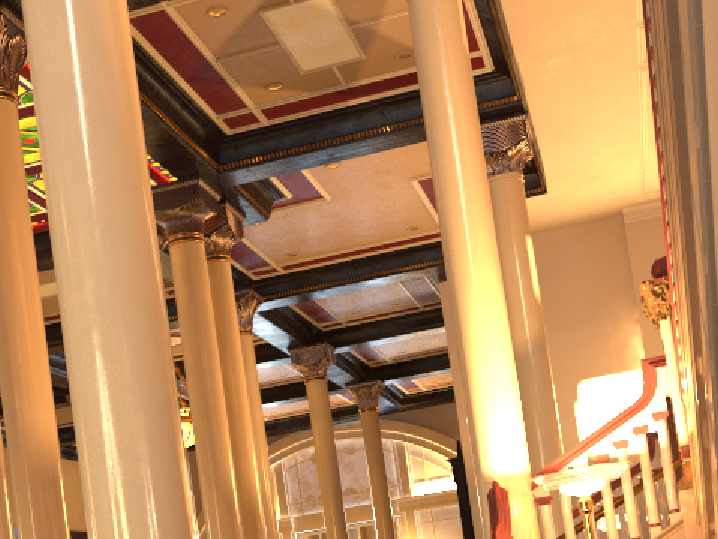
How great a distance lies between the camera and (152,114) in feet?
38.1

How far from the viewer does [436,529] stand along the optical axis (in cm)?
2893

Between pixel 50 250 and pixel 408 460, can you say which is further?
pixel 408 460

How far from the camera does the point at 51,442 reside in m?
8.90

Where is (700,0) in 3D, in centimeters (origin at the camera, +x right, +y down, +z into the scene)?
(104, -81, 428)

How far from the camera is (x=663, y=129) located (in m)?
5.60

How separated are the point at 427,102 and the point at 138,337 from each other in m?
4.82

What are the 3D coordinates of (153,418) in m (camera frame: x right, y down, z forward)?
(-0.66, 0.48, 4.19)

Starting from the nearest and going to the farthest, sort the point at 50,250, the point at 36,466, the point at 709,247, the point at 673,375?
the point at 709,247, the point at 673,375, the point at 36,466, the point at 50,250

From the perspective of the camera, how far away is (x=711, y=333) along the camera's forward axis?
5549mm

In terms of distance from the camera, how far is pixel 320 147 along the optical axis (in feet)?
42.9

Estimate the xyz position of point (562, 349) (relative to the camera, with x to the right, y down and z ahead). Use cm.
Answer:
(282, 110, 1811)

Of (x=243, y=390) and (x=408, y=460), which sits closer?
(x=243, y=390)

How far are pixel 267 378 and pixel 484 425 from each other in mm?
17035

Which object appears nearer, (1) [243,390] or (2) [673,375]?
(2) [673,375]

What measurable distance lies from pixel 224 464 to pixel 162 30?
4.13 meters

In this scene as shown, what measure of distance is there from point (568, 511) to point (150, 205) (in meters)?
4.45

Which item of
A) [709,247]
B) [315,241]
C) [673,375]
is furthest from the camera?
[315,241]

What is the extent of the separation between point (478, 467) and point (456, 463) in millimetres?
10065

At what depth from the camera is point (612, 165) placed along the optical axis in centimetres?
1627

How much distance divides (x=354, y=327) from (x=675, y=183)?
1621cm

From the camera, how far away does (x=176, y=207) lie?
13176mm

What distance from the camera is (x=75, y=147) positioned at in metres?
4.40
